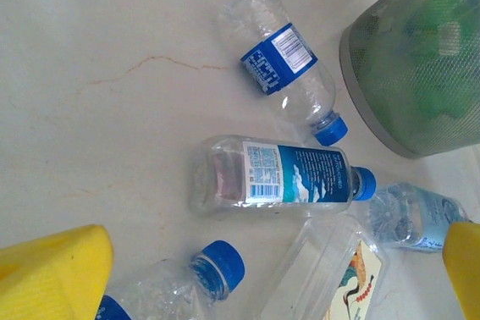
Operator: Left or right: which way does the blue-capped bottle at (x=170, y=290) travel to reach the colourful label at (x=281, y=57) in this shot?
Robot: Right.
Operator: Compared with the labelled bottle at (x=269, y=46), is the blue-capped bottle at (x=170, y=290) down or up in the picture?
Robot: Down.
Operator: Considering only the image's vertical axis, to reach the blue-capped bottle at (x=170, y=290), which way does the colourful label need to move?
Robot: Down.
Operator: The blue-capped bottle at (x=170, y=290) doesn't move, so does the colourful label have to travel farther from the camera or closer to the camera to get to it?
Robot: Closer.
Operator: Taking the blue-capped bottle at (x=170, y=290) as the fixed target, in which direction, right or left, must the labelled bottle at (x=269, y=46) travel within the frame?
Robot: Left.
